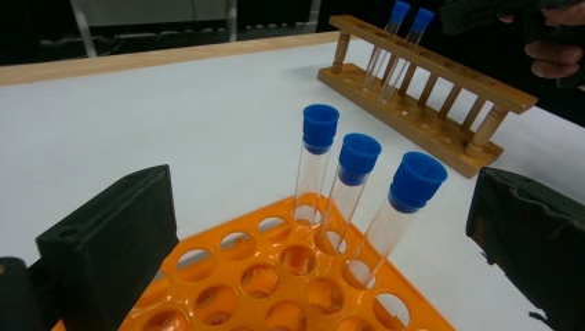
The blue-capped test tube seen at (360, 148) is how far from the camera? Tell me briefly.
Maybe 0.124 m.
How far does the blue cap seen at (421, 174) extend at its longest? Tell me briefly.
Roughly 0.021 m at its longest.
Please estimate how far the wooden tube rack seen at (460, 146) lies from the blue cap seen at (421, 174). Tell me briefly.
0.256 m or so.
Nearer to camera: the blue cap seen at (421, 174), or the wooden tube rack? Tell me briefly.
It's the blue cap.
